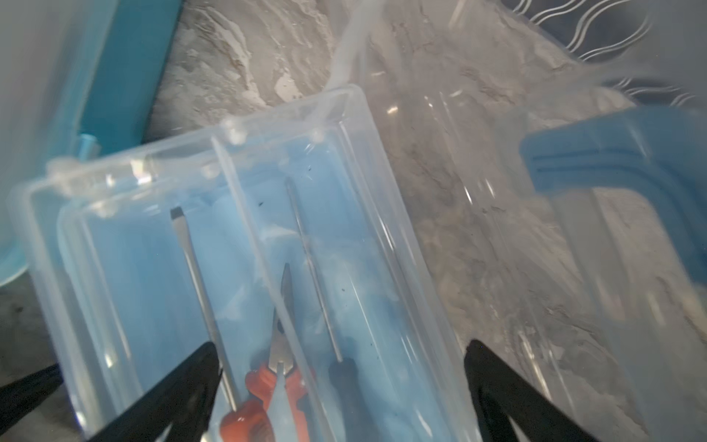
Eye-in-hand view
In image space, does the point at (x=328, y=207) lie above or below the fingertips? Above.
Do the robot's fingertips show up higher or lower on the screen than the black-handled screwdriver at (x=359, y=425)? Higher.
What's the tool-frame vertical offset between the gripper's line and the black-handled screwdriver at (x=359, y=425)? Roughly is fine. Down: 152 mm.
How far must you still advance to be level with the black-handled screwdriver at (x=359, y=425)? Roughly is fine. 51 mm.
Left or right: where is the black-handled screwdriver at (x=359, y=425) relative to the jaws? Right.
